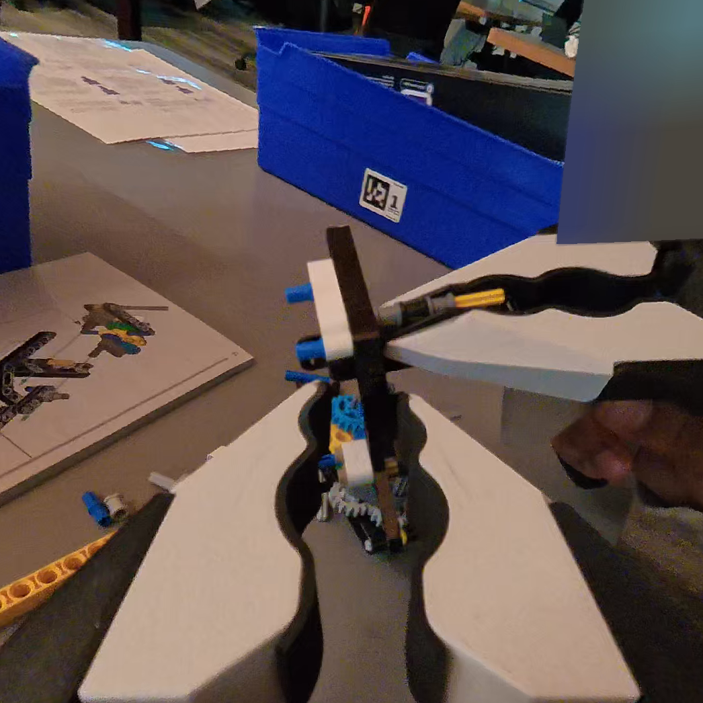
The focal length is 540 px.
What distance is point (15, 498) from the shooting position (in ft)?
0.643

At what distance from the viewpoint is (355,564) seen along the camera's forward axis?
0.205m

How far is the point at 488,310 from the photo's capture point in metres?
0.161

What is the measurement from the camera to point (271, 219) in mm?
452

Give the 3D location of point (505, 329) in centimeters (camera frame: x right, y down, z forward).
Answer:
(4.4, -0.5, 15.6)

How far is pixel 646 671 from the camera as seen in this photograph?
0.059 meters

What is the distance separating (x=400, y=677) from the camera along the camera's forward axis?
0.170 metres

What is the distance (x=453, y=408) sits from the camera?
30.6cm

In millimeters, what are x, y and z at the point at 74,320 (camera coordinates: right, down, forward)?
(-138, -12, 283)

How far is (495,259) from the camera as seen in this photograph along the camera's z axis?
18.1 cm

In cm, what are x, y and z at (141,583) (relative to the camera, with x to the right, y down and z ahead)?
(-3.0, 3.4, 7.4)

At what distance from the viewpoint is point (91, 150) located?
1.539ft

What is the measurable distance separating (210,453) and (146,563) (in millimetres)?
161
